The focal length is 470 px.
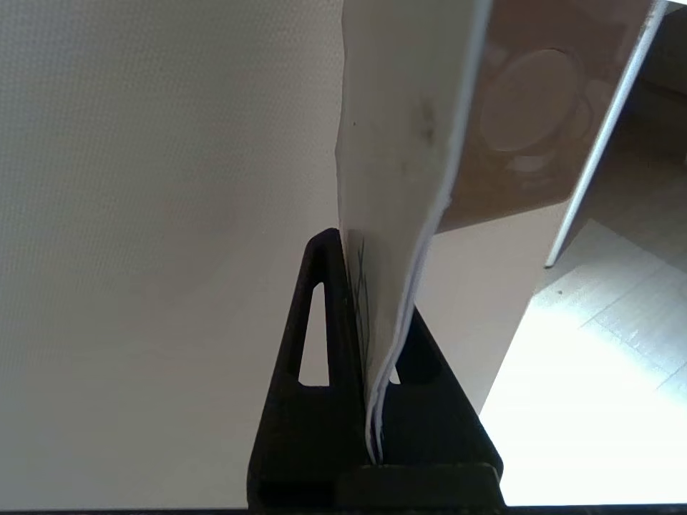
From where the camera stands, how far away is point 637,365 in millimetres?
1126

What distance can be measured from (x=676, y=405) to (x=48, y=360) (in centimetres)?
124.7

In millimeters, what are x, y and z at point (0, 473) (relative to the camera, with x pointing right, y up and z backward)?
(-183, -115, -225)

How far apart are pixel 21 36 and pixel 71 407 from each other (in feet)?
0.562

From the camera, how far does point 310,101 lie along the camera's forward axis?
0.494 feet

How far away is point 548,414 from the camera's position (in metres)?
1.051

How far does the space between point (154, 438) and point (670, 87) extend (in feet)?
7.472

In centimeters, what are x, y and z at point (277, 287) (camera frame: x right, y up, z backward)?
(-3.0, -1.3, -20.5)

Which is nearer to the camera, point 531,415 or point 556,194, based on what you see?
point 556,194

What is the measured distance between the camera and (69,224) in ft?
0.479

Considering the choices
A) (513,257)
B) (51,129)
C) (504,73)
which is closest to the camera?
(51,129)

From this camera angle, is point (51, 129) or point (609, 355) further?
point (609, 355)

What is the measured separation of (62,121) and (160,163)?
0.099 ft

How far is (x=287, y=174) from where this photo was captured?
166mm

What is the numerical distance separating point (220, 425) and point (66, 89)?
20.7cm

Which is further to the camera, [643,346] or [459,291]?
[643,346]

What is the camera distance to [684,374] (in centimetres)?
110.6

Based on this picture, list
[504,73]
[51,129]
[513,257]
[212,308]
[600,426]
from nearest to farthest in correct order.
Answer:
1. [51,129]
2. [504,73]
3. [212,308]
4. [513,257]
5. [600,426]

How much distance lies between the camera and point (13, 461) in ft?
0.726

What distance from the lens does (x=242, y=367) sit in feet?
0.774

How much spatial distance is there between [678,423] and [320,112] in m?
1.199

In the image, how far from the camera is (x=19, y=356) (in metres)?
0.176

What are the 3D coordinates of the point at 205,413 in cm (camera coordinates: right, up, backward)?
(-7.8, -8.8, -25.2)
